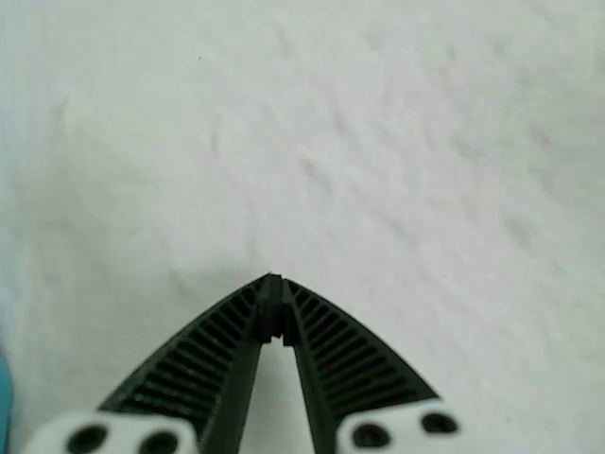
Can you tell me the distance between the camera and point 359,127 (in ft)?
0.500

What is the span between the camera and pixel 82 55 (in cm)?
17.7

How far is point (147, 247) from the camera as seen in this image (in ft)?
0.512

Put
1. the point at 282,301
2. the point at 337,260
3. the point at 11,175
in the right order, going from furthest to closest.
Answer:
the point at 11,175, the point at 337,260, the point at 282,301

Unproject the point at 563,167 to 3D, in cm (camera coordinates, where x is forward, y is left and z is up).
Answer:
(13.9, -8.5, 1.9)

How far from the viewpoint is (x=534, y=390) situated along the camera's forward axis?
0.421ft

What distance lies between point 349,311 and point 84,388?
0.096 metres

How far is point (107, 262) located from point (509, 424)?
0.144 metres

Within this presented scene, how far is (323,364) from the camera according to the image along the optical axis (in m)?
0.092

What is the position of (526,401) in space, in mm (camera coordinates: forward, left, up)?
(128, -67, -52)

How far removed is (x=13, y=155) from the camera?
0.568 ft

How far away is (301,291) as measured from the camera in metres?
0.121

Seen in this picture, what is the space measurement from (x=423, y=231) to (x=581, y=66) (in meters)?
0.078

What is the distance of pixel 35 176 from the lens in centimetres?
17.0

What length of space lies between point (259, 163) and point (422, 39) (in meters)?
0.074

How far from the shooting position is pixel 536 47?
0.486ft

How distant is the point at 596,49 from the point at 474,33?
4.1 cm

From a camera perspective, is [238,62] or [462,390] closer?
[462,390]

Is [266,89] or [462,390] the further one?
[266,89]

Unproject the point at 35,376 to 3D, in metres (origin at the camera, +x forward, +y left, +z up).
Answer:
(0.153, 0.096, -0.054)

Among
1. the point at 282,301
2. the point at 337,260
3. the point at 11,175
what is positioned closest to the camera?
the point at 282,301

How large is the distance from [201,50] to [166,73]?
1.6cm

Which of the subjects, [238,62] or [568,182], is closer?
[568,182]
